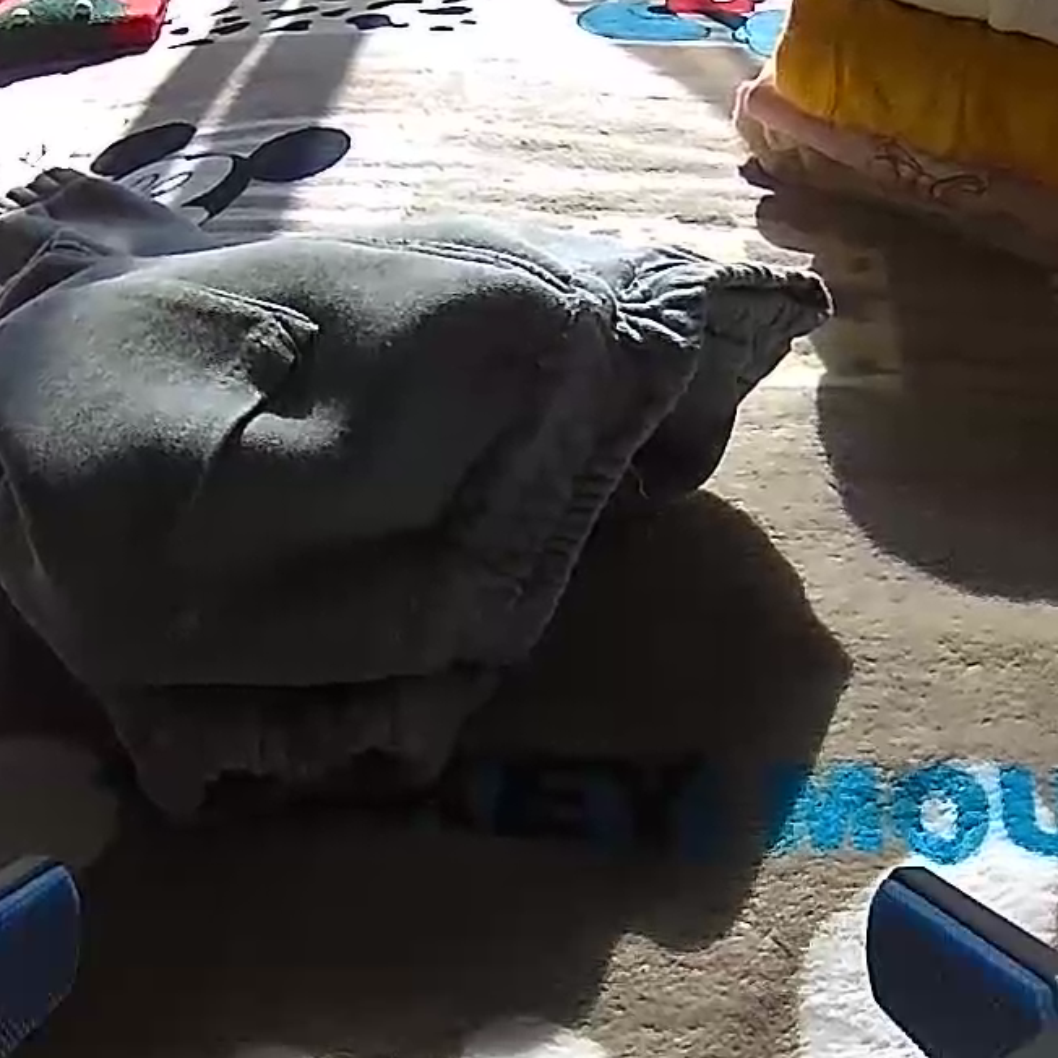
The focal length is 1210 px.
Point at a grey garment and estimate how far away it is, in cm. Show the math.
Location: (288, 487)
Edges: (307, 784), (377, 232)
Span in the image = sqrt((377 - 307)^2 + (784 - 232)^2) = 556 px
Physical span: about 15.2 cm
Depth = focal length * physical span / span in the image = 1210 * 15.2 / 556 = 33.1 cm
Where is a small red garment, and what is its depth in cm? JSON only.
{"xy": [106, 4], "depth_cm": 80.2}
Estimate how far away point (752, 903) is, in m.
0.296
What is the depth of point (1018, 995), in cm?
9.2
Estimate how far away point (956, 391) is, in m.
0.439
